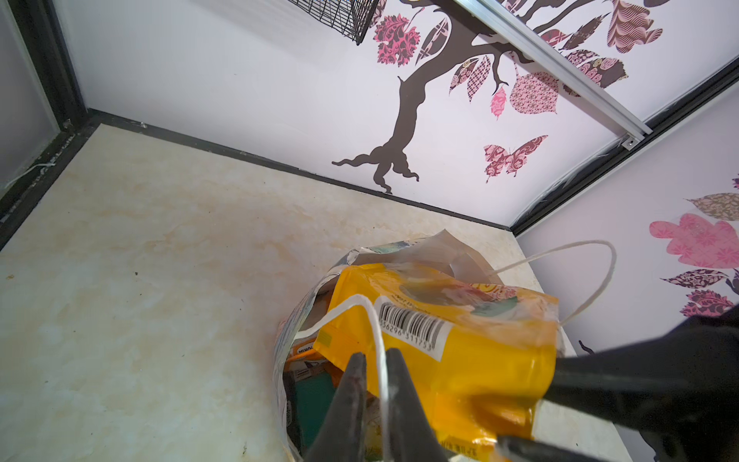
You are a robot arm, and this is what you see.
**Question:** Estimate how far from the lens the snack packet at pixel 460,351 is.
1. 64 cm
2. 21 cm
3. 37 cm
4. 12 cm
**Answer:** 4

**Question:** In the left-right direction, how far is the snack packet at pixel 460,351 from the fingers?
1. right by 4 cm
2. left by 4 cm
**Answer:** 1

